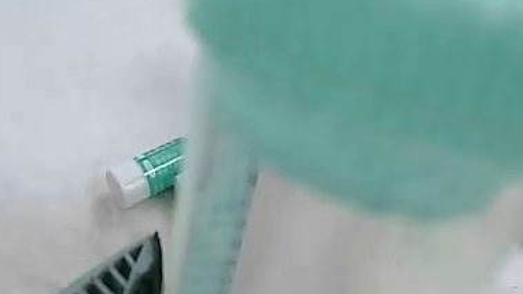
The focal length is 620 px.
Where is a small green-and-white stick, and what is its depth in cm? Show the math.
Position in the image: (146, 173)
Edge pixels: (111, 191), (182, 160)
Size in pixels = √((182 − 111)² + (191 − 160)²) = 77 px
Real size ≈ 3.5 cm
Depth = focal length × real size / size in pixels = 620 × 3.5 / 77 = 28.2 cm
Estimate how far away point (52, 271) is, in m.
0.261
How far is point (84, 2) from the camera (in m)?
0.390
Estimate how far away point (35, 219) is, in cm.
27.8
